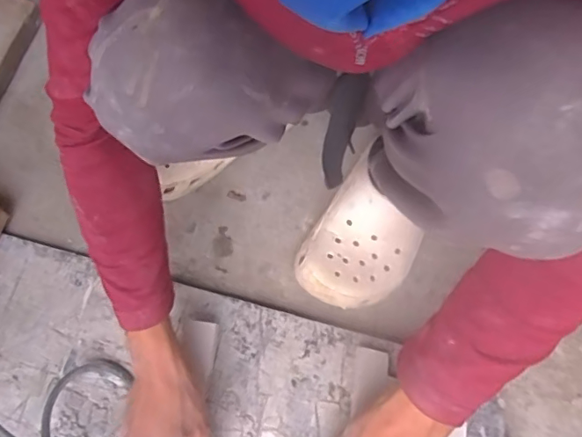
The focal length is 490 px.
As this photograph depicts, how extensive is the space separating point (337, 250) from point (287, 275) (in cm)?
7.7

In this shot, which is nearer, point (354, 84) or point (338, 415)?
point (354, 84)

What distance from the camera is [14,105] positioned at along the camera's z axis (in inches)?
26.51

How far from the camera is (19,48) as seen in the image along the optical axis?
67.6 centimetres

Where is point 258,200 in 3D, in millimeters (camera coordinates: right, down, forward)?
(-45, -26, 644)

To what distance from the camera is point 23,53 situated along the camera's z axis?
2.253 ft

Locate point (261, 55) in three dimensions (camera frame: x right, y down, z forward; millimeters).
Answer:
(-16, -87, 255)

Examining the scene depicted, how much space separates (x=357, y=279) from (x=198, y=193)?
0.225 metres

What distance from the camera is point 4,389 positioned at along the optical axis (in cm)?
53.5

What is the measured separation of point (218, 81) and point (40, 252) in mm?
464

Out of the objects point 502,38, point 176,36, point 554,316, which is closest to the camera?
point 502,38

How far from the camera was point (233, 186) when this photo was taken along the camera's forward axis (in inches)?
25.38

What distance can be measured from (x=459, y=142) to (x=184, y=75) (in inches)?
5.13

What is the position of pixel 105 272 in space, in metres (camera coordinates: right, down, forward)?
(-0.168, 0.048, 0.432)

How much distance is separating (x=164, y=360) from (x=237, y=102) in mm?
290

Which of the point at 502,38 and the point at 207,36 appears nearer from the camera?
the point at 502,38

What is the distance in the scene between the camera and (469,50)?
218 mm

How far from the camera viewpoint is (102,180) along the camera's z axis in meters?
0.393

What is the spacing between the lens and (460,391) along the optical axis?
16.57 inches

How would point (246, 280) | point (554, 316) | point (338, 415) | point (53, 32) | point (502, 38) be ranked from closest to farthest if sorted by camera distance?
point (502, 38)
point (53, 32)
point (554, 316)
point (338, 415)
point (246, 280)

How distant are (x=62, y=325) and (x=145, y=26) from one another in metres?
0.444

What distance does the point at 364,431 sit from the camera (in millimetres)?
457

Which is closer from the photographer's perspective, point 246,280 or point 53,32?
point 53,32
